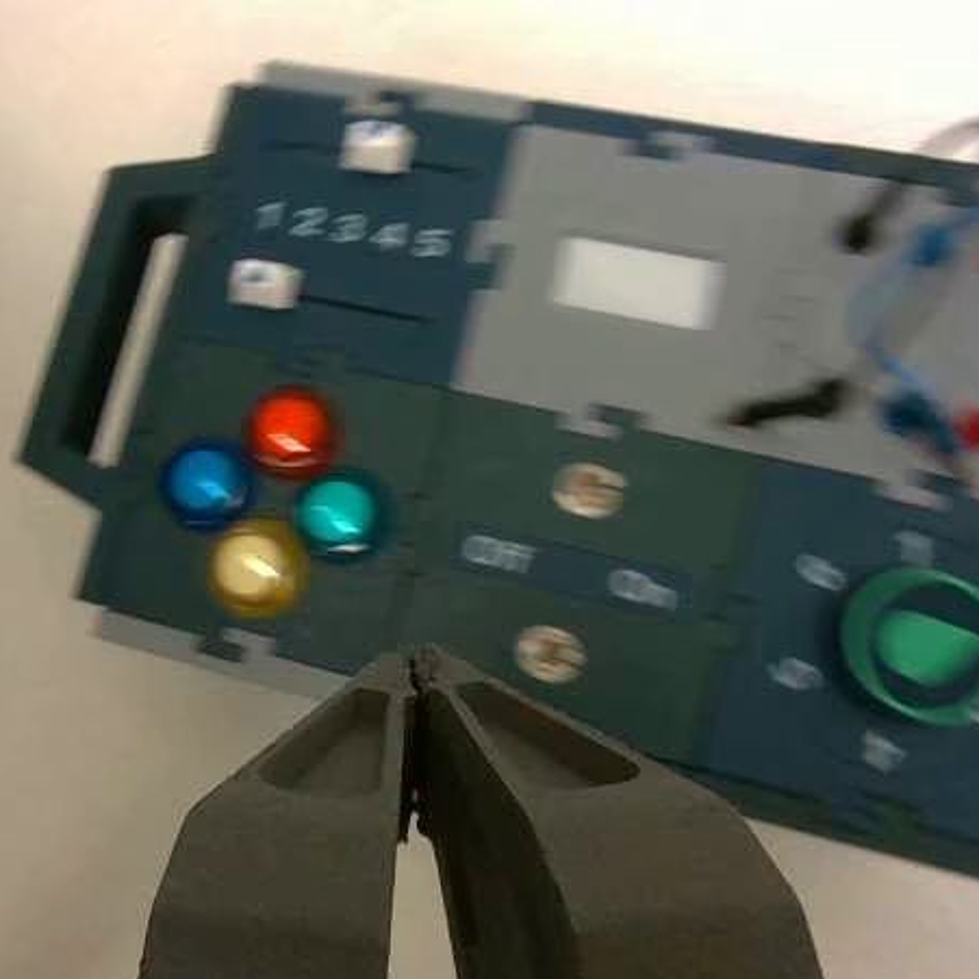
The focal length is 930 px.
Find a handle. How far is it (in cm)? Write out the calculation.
Pixel: (155, 189)
Edge pixels: (57, 482), (162, 163)
Apparent size = sqrt((162 - 57)^2 + (482 - 163)^2) = 336 px
Physical size ≈ 12.4 cm
Depth = focal length * physical size / apparent size = 930 * 12.4 / 336 = 34.3 cm
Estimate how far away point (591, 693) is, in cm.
28.7
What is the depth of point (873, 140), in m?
0.393
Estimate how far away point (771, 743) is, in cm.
27.7
